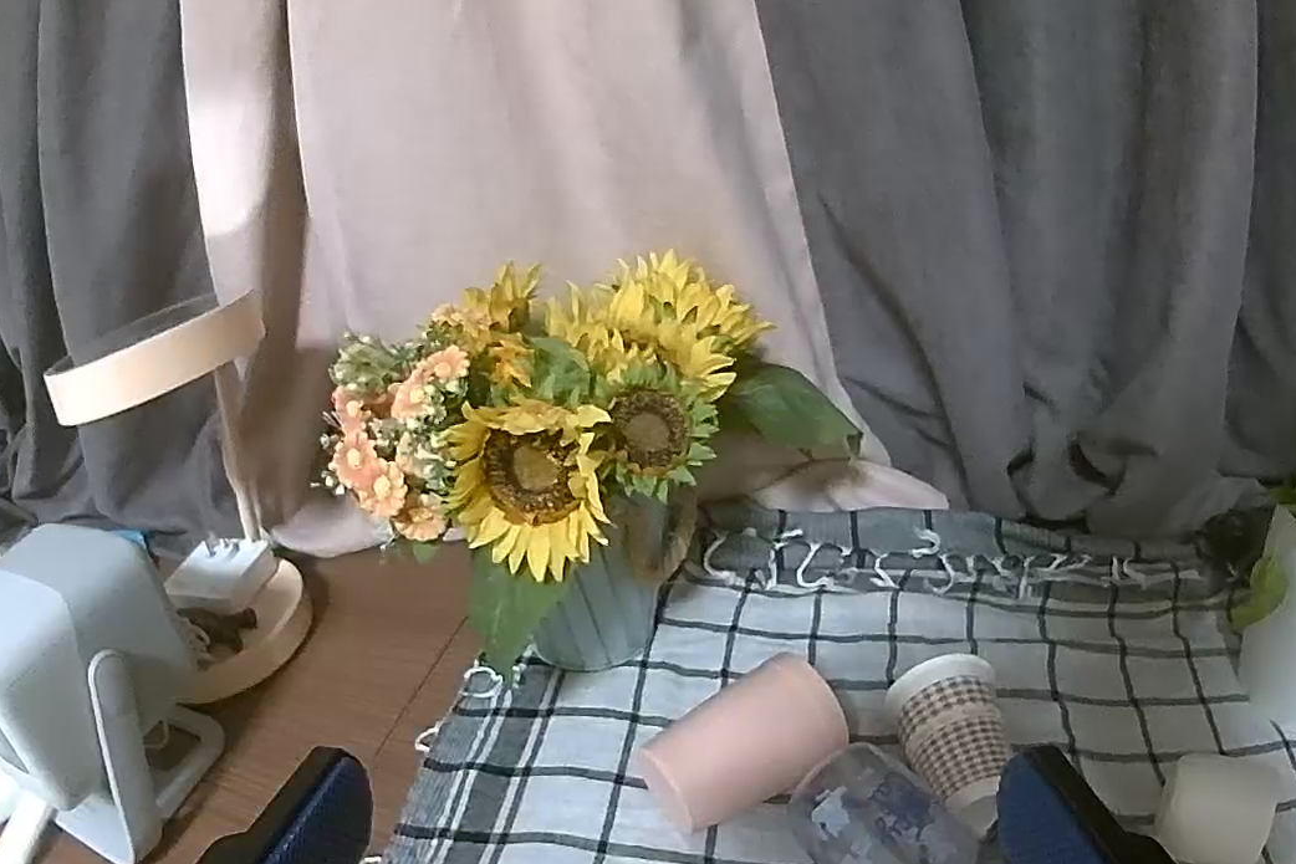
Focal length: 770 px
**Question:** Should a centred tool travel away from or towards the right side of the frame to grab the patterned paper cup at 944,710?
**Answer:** Towards.

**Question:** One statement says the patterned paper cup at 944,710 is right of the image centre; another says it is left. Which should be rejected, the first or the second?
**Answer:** The second.

